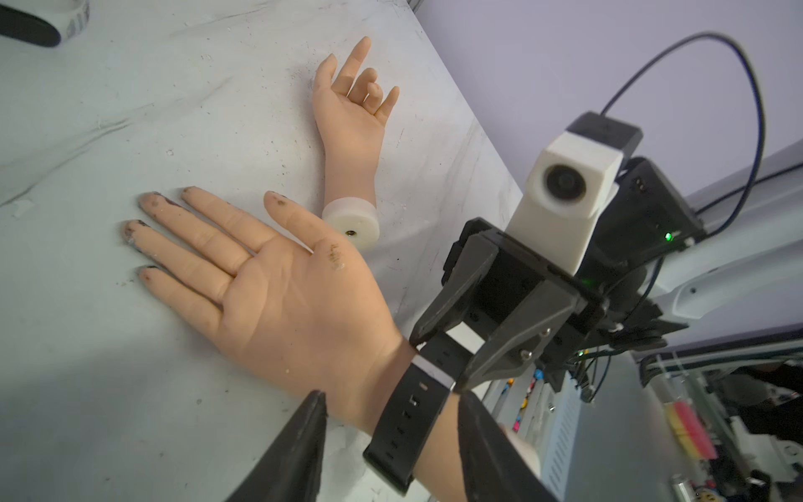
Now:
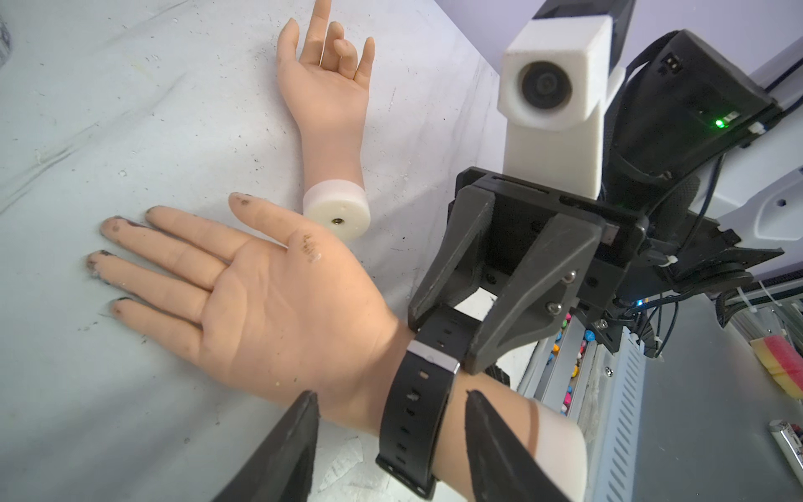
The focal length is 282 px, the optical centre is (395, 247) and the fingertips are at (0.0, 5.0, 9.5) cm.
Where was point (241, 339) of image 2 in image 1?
[258, 325]
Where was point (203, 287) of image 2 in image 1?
[227, 271]
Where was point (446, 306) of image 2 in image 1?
[442, 331]
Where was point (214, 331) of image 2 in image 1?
[234, 313]
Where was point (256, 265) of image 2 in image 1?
[280, 261]
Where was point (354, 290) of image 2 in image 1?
[368, 302]
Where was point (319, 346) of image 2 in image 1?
[330, 345]
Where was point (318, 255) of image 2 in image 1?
[342, 265]
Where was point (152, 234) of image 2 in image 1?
[187, 214]
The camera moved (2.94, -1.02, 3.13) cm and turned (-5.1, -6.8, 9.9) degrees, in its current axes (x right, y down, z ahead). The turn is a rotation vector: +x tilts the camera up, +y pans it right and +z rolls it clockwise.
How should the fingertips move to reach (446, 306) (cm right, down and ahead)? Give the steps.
In image 1: (442, 331)
Lens distortion: small
With the camera's turn undone = (442, 331) rotated by (5.1, 6.8, -9.9) degrees = (488, 294)
Parallax in x = 488 - 446 = 42 px
Pixels from centre = 488 - 395 = 93 px
Depth = (focal length × move right - pixels from centre × move ahead) / parallax = (282 × 2.94 - 93 × 3.13) / 42 = (829.08 - 291.09) / 42 = 537.99 / 42 = 12.8 cm
Right of the camera ≈ 2.3 cm
Down from the camera ≈ 2.5 cm
From the fingertips = (right, down, depth) - fingertips = (2.3, 2.5, 12.8) - (0.0, 5.0, 9.5) = (2.3, -2.5, 3.3) cm
Is that point where the fingertips would close? no
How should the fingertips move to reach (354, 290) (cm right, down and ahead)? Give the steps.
In image 1: (368, 302)
Lens distortion: small
With the camera's turn undone = (368, 302) rotated by (5.1, 6.8, -9.9) degrees = (409, 277)
Parallax in x = 409 - 354 = 55 px
Pixels from centre = 409 - 395 = 14 px
Depth = (focal length × move right - pixels from centre × move ahead) / parallax = (282 × 2.94 - 14 × 3.13) / 55 = (829.08 - 43.82) / 55 = 785.26 / 55 = 14.3 cm
Right of the camera ≈ -2.1 cm
Down from the camera ≈ 2.0 cm
From the fingertips = (right, down, depth) - fingertips = (-2.1, 2.0, 14.3) - (0.0, 5.0, 9.5) = (-2.1, -3.0, 4.8) cm
Is that point where the fingertips would close? no
